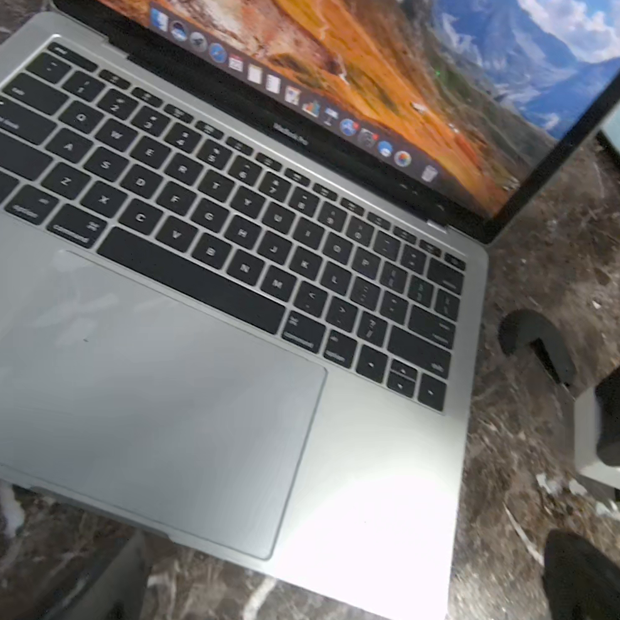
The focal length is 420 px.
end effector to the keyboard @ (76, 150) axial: 16.6 cm
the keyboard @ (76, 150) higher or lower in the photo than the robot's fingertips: higher
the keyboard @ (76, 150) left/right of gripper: left
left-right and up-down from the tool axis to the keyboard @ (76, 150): 13.7 cm left; 5.9 cm up
